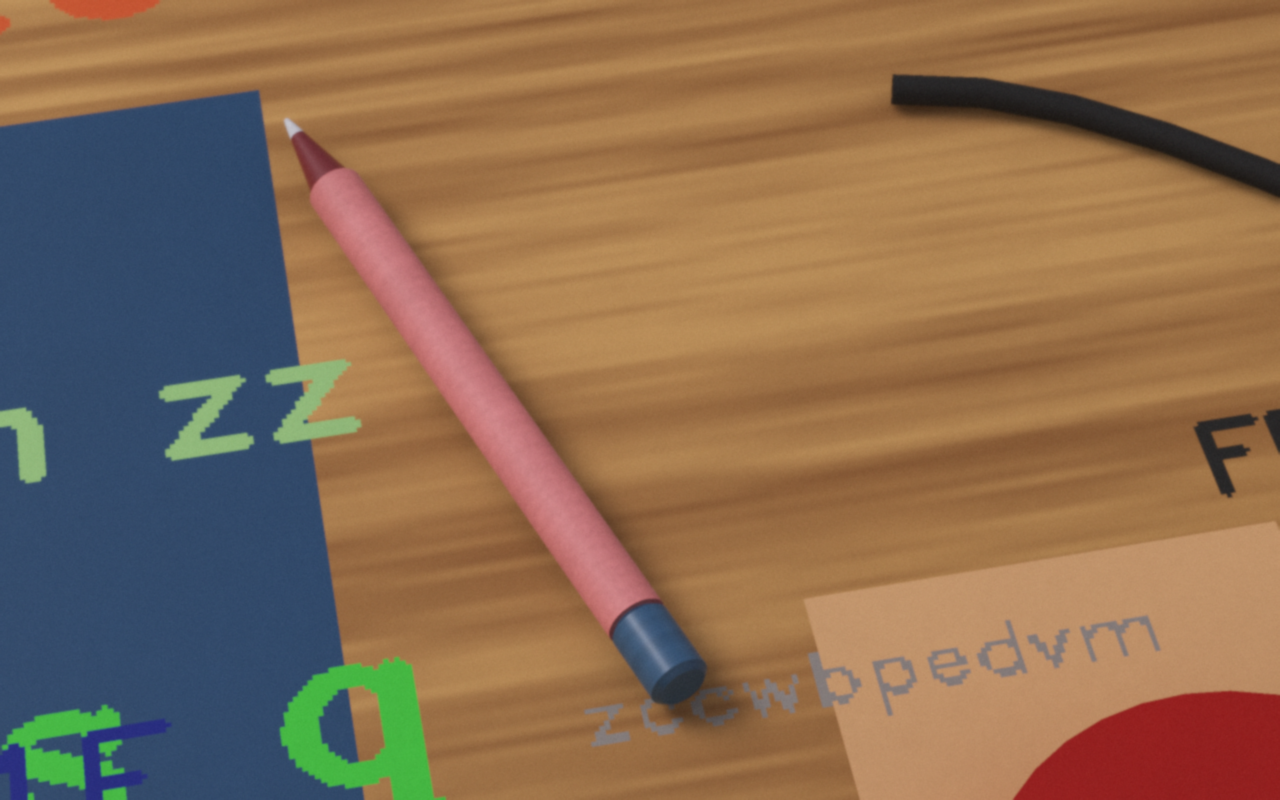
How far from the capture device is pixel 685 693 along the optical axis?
379mm

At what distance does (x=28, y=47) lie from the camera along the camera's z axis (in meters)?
0.467

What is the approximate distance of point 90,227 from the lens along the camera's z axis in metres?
0.440

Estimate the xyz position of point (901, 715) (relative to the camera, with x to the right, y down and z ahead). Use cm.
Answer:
(3.6, 4.3, 37.9)

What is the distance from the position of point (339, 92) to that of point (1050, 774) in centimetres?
17.7

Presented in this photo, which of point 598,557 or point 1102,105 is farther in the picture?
point 1102,105

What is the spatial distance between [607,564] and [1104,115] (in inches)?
4.75

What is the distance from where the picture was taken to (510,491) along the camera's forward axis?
39.9 cm

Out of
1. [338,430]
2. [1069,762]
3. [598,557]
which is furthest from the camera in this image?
[338,430]

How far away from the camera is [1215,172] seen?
1.451 feet

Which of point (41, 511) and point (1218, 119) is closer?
point (41, 511)

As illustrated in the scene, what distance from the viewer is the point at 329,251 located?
43.6cm

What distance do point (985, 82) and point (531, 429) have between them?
0.103 metres

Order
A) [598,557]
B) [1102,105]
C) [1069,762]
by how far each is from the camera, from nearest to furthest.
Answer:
[1069,762] < [598,557] < [1102,105]

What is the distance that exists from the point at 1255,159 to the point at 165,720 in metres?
0.190

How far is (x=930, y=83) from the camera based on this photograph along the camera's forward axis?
45.1cm

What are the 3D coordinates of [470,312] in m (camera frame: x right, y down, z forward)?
(-0.026, -0.013, 0.427)

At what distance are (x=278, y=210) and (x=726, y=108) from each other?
2.95 inches

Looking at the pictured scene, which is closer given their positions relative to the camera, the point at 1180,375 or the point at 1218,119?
the point at 1180,375

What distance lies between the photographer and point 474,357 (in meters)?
0.410

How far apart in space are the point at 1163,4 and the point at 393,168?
0.437 feet

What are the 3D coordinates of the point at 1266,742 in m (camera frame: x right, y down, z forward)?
(0.080, 0.043, 0.354)

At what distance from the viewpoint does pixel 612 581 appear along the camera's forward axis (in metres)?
0.384
